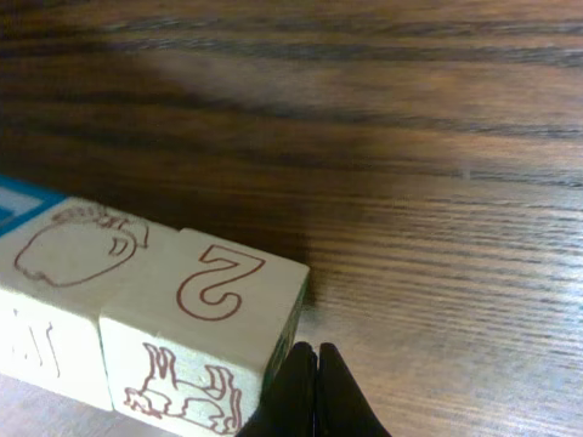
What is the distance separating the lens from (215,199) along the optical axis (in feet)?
0.311

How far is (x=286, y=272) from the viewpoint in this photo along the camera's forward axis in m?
0.088

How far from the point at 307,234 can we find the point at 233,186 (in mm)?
20

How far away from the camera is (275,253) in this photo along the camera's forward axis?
9.7 cm

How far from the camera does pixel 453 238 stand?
79mm

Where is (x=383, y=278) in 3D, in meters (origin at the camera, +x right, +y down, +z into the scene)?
(0.021, 0.014, 0.089)

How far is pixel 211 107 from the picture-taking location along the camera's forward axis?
0.273 feet

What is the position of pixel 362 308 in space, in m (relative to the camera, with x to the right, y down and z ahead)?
(0.017, 0.022, 0.095)

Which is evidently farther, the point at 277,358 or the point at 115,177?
the point at 115,177

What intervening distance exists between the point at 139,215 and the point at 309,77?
60mm

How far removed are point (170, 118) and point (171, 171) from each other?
1.3 cm

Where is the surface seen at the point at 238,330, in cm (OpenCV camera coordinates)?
(-1.0, 2.1, 7.4)

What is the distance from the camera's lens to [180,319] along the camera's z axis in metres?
0.075

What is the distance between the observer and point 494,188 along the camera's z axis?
0.071 meters

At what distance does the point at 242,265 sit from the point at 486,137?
5.5cm

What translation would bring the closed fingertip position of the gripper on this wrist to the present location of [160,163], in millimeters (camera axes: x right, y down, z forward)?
(-35, -48, 0)

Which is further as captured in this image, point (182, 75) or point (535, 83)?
point (182, 75)

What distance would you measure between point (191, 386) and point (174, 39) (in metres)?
0.068

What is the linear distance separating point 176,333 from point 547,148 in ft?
0.239

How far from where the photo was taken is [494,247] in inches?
3.02

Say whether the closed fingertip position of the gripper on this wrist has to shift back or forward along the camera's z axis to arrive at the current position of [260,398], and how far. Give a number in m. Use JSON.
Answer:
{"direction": "back", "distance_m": 0.022}

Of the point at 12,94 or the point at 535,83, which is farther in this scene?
the point at 12,94

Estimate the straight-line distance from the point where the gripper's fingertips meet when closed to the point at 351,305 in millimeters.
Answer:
17

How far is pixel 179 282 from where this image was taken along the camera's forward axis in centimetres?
8.2

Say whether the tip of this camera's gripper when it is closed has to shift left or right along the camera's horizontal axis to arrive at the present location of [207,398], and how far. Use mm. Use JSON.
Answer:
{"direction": "left", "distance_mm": 21}
